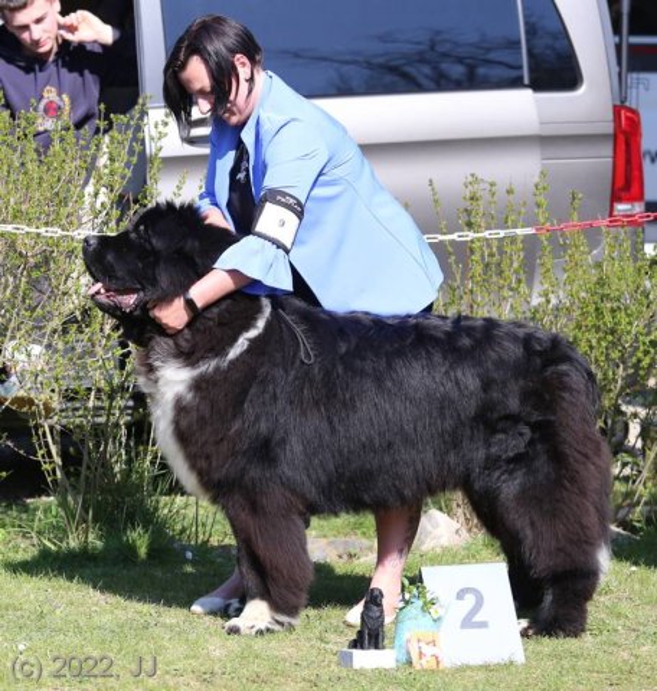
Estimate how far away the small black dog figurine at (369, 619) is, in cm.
855.5
